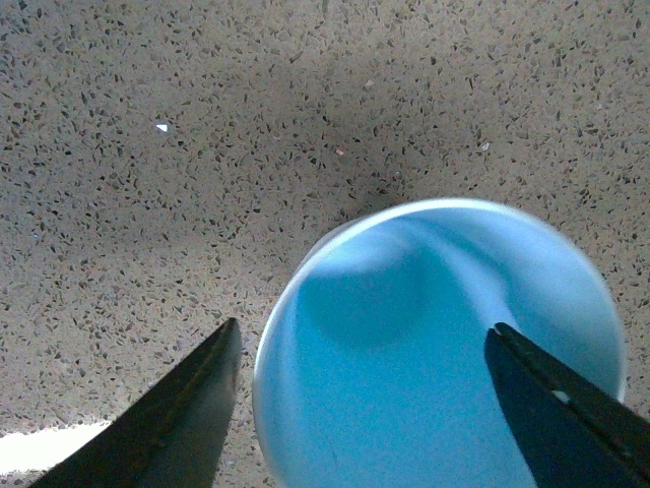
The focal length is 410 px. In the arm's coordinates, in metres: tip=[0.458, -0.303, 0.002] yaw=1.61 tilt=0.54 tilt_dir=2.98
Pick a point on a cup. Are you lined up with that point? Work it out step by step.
Cup: at (364, 380)
Spot straight below the gripper: (326, 303)
Offset right in the image ~ 0.012 m
Offset up in the image ~ -0.026 m
Image right, in the arm's axes = (cos(yaw), sin(yaw)) = (cos(1.61), sin(1.61)) = (-0.039, 0.999)
Image up, in the arm's axes = (-sin(yaw), cos(yaw)) = (-0.999, -0.039)
Move = offset right * image right + offset up * image up = 0.012 * (-0.039, 0.999) + (-0.026) * (-0.999, -0.039) = (0.026, 0.013) m
New position = tip + move = (0.458, -0.303) + (0.026, 0.013) = (0.484, -0.290) m
Length of the move = sqrt(0.026**2 + 0.013**2) = 0.029 m
Lined up (within 0.02 m)? 0.029 >= 0.02, so no
